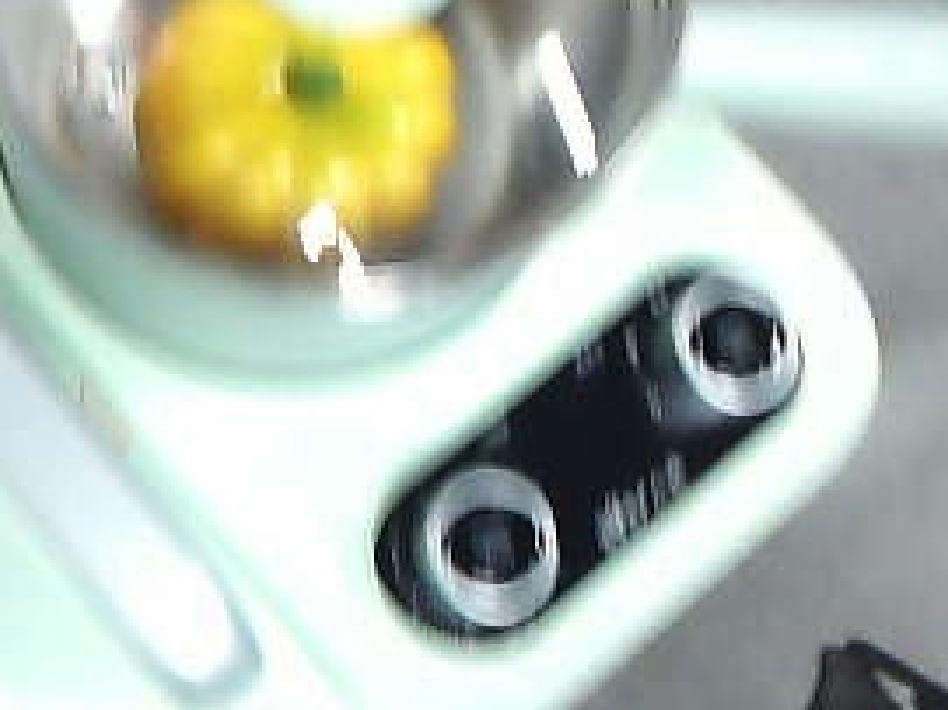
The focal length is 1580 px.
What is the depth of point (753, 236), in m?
0.432
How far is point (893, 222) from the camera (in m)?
0.500
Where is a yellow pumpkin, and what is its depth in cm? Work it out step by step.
Pixel: (295, 120)
Opposite edges: (142, 96), (442, 167)
Apparent span = √((442 - 142)² + (167 - 96)²) = 308 px
True span ≈ 6.8 cm
Depth = focal length × true span / apparent span = 1580 × 6.8 / 308 = 34.9 cm
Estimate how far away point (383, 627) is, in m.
0.394
